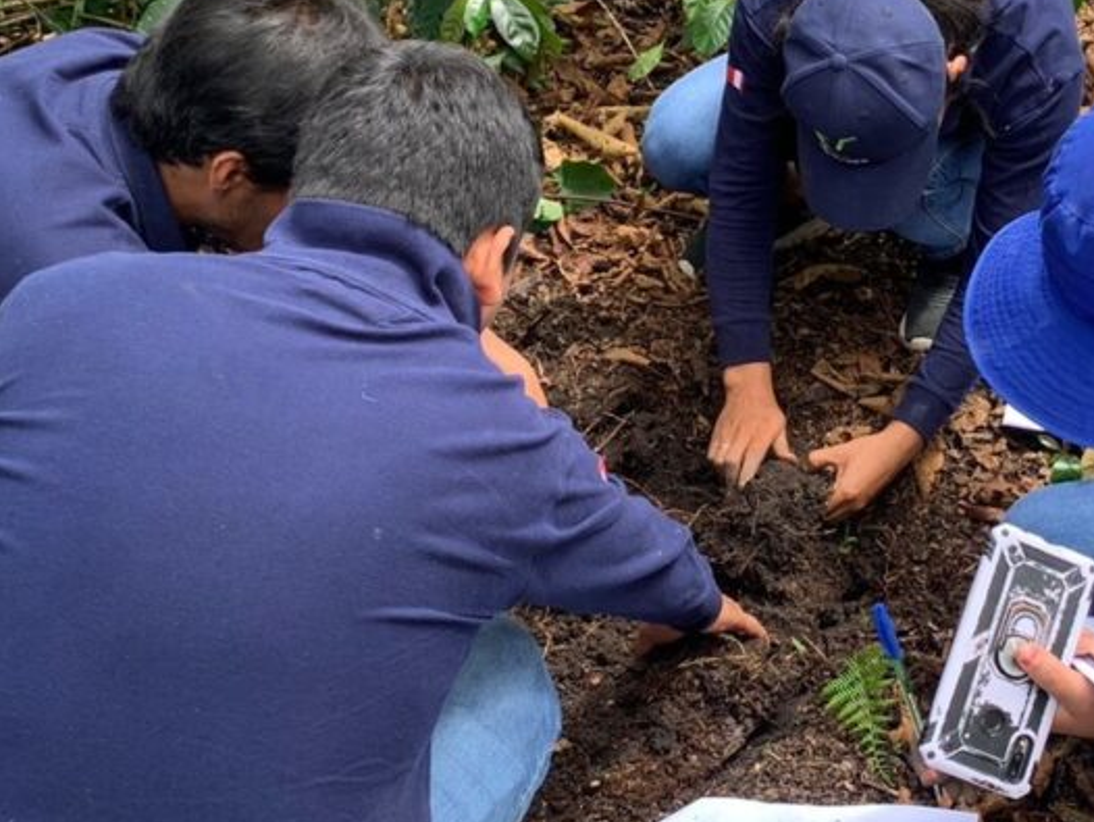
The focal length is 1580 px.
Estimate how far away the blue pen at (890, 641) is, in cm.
260.7
